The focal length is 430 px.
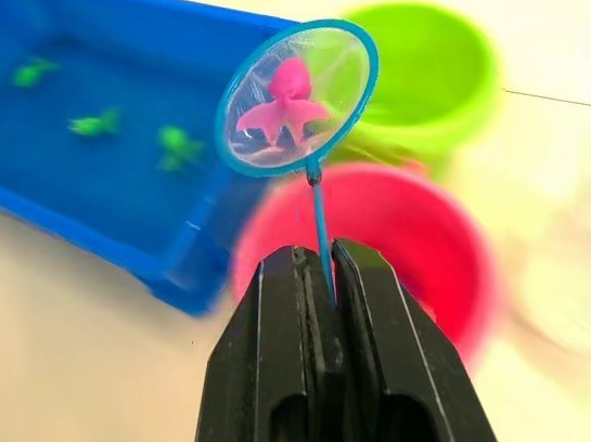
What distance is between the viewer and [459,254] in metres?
0.197

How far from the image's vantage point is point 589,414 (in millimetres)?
230

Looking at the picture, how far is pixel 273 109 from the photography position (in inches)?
6.88

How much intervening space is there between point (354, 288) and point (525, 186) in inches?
10.57

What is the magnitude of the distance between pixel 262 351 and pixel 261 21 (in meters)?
0.270

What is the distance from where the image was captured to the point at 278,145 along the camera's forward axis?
0.172 m

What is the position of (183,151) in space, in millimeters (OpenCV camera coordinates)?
(-85, -53, 323)

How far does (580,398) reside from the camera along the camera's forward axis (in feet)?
0.767

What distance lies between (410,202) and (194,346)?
156mm

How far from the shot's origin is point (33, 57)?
39.3 centimetres

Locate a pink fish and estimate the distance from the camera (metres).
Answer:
(282, 102), 0.173 metres

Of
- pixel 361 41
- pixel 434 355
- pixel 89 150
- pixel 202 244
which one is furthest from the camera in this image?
pixel 89 150

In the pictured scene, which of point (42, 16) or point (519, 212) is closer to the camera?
point (519, 212)

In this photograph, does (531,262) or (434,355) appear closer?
(434,355)

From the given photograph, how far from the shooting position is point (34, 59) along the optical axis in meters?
0.392

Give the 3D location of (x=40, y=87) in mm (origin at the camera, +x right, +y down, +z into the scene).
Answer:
(-228, -120, 377)

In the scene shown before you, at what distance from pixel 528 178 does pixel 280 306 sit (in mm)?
285

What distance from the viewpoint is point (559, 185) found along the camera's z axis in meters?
0.291
